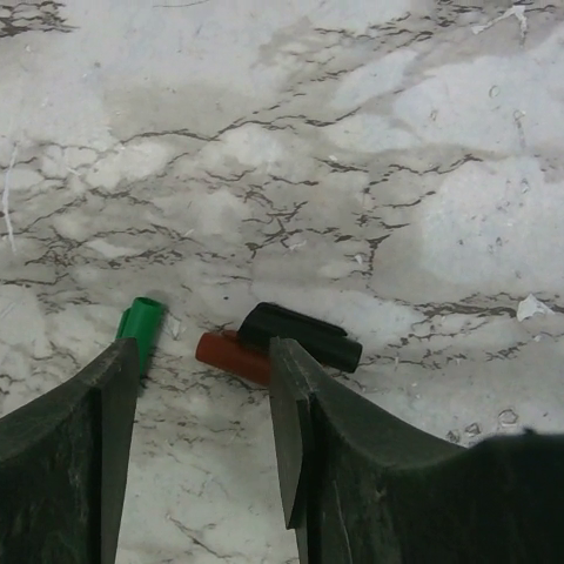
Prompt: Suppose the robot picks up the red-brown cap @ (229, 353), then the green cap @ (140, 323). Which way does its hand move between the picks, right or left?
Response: left

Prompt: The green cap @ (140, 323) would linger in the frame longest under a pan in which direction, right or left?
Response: left

